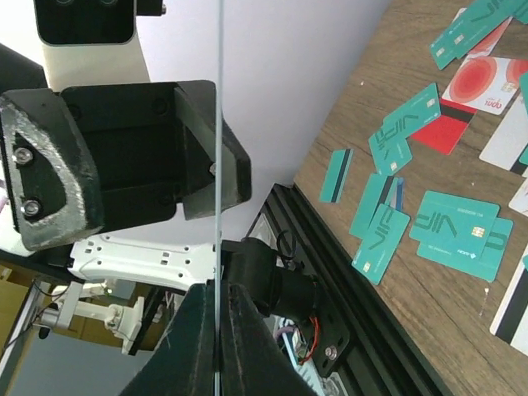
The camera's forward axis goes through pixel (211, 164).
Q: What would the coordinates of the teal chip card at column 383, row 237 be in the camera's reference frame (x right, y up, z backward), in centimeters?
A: 20.1, -8.5, -45.3
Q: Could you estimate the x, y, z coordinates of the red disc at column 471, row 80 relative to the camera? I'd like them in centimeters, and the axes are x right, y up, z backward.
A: 27.9, 9.1, -41.4
